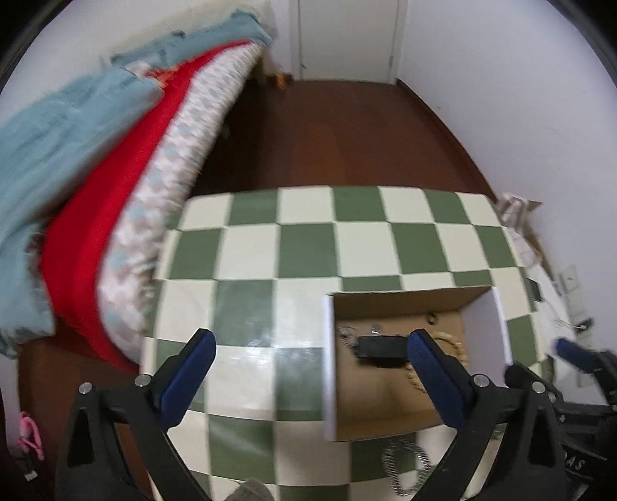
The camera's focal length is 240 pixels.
Measured from the camera, the spot at (254,152) is 1.074 m away.
The distance from the camera to the spot at (329,333) is 0.173 m.
Compared with the spot at (338,356), the spot at (445,88) is farther from the lens by 0.773 m.
From where the picture was taken, the spot at (131,149) is about 0.361 m away.
Of the spot at (436,428) and the spot at (235,241), the one in front from the camera's view is the spot at (436,428).
